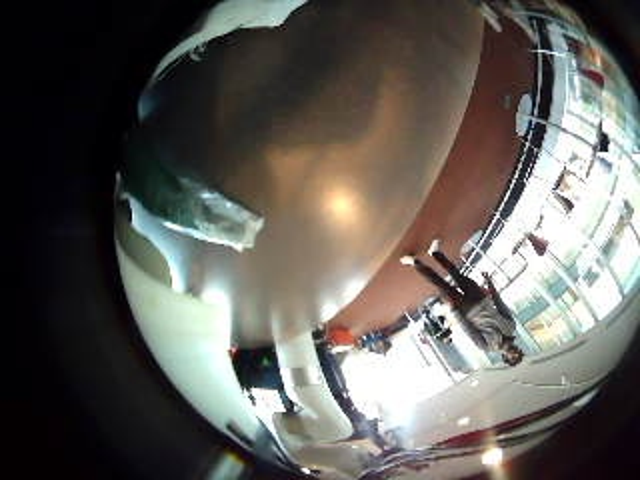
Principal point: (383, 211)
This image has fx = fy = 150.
Prompt: i need the depth for the point at (x=479, y=267)
Answer in centimeters.
Response: ~288 centimeters.

Prompt: Pick the farther one: the point at (x=429, y=303) or the point at (x=373, y=311).
Response: The point at (x=429, y=303).

Prompt: Depth reading at the point at (x=419, y=221), in centimeters?
Response: ~140 centimeters.

Prompt: Is the point at (x=503, y=185) set back farther from the camera than the point at (x=327, y=305)? True or false?
Response: True.

